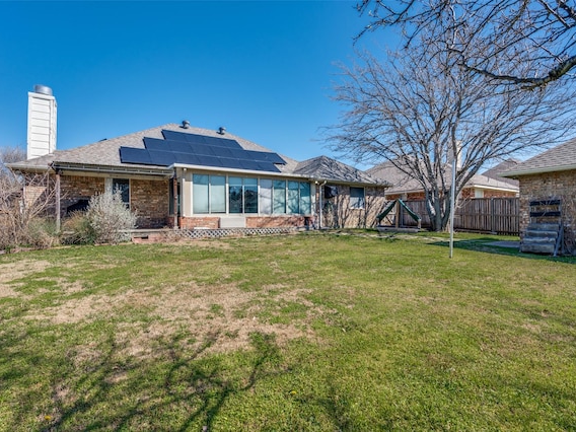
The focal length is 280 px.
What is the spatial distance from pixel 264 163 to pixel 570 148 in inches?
473

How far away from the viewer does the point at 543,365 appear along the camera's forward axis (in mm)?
2448

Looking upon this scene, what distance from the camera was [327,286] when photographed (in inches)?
193

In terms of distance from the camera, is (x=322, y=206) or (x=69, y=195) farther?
(x=322, y=206)

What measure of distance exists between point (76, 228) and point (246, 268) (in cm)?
684

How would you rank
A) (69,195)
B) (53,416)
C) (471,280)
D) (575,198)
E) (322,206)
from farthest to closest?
(322,206)
(69,195)
(575,198)
(471,280)
(53,416)

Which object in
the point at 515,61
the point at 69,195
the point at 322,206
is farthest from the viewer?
the point at 322,206

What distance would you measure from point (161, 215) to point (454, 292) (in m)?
12.8

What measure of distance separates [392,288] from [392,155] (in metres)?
12.6

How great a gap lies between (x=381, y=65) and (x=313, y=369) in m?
15.5

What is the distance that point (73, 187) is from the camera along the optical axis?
12169 millimetres

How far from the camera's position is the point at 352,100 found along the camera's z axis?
15.0 m

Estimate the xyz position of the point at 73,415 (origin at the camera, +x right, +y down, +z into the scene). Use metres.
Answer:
(-1.42, 1.32, 1.88)

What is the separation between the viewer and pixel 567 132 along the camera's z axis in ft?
37.9

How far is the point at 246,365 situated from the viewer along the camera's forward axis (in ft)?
8.08

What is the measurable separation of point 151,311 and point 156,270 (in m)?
2.56

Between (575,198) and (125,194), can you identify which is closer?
(575,198)

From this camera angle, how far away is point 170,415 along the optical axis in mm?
1888

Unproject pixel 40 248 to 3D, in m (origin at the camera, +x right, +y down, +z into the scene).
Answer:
(-7.37, 0.98, 8.43)

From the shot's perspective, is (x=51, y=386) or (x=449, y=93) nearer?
(x=51, y=386)

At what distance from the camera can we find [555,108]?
11.5 meters

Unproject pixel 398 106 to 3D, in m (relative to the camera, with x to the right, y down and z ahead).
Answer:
(5.56, -5.50, 14.28)

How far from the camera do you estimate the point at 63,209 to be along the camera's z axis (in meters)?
11.9
